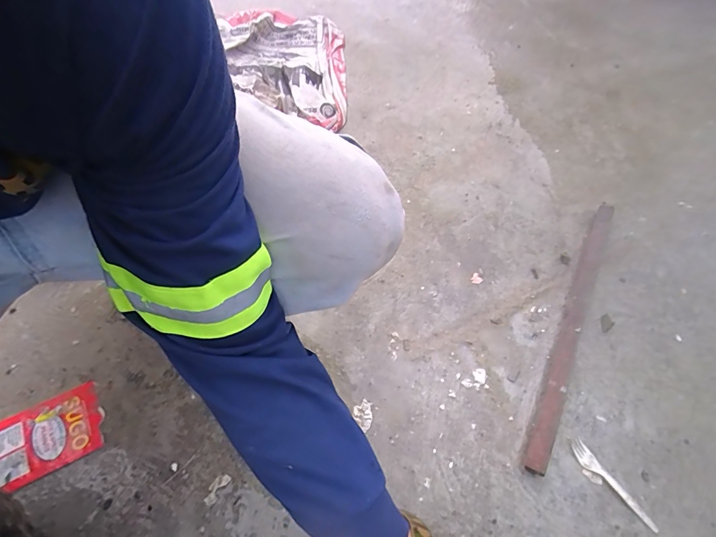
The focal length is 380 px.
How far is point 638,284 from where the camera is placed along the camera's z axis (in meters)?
0.734

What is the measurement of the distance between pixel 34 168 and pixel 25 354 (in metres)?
0.538

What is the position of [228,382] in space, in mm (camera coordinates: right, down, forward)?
(-99, 87, 288)

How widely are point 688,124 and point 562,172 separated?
16.25 inches

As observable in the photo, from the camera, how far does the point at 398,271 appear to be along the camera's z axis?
71.1 centimetres

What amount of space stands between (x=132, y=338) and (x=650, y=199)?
108.0 cm

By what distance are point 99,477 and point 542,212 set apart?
0.891 metres

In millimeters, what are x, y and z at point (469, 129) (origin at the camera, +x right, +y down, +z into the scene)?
(269, -338, 915)

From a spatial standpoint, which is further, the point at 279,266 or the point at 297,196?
the point at 279,266

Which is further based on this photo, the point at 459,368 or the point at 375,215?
the point at 459,368

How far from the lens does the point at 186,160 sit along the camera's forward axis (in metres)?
0.194

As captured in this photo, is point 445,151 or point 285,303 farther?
point 445,151

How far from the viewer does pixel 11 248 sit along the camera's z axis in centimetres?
25.6

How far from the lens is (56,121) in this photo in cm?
16.4

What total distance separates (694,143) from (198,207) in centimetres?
121.0

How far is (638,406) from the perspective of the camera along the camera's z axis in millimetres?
615

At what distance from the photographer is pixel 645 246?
783 millimetres

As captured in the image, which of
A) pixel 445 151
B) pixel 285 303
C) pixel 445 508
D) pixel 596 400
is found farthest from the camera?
pixel 445 151

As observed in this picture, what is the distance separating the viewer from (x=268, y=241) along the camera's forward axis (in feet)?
0.889

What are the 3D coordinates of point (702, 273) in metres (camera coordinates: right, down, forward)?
(0.686, 0.010, 0.754)

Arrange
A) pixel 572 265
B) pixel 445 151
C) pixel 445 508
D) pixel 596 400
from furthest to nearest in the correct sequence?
pixel 445 151, pixel 572 265, pixel 596 400, pixel 445 508

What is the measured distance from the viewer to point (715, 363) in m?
0.657

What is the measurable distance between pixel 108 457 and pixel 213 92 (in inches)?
21.76
